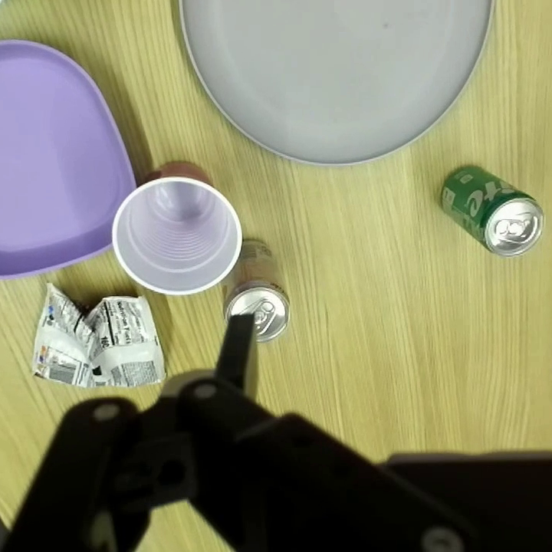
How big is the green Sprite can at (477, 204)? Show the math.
Actual span ≈ 10.5 cm
Opposite edges: (443, 184), (537, 239)
Apparent span = √((537 - 443)² + (239 - 184)²) = 109 px
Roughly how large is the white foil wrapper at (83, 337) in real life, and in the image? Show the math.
Actual span ≈ 11.8 cm
Opposite edges: (37, 331), (161, 349)
Apparent span = √((161 - 37)² + (349 - 331)²) = 125 px
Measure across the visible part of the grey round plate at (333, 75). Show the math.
Actual span ≈ 23.7 cm
Opposite edges: (202, 82), (465, 82)
Apparent span = 465 - 202 = 263 px
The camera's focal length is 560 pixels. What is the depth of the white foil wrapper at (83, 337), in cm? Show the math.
Depth = focal length × actual span / apparent span = 560 × 11.8 / 125 = 52.9 cm
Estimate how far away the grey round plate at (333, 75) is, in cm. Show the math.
Depth = focal length × actual span / apparent span = 560 × 23.7 / 263 = 50.5 cm
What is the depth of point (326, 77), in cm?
49.4
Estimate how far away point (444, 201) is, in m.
0.548
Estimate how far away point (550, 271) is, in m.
0.625
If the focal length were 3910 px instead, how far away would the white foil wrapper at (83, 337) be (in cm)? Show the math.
Depth = focal length × actual span / apparent span = 3910 × 11.8 / 125 = 369.1 cm
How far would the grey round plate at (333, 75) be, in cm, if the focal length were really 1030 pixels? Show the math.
Depth = focal length × actual span / apparent span = 1030 × 23.7 / 263 = 92.8 cm
